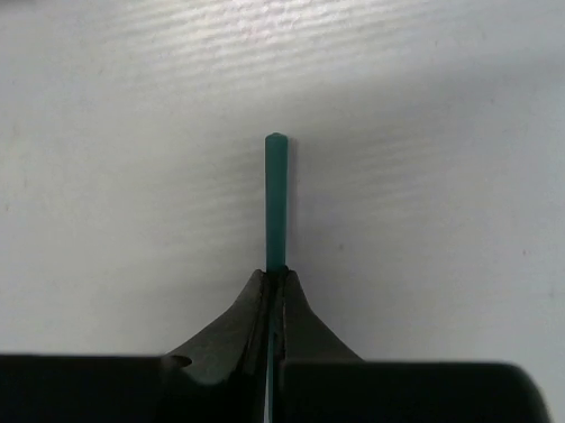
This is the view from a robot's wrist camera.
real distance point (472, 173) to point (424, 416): 5.1 inches.
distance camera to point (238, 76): 5.5 inches.
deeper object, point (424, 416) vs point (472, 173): Point (472, 173).
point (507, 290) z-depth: 6.1 inches.
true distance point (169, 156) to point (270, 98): 1.5 inches.
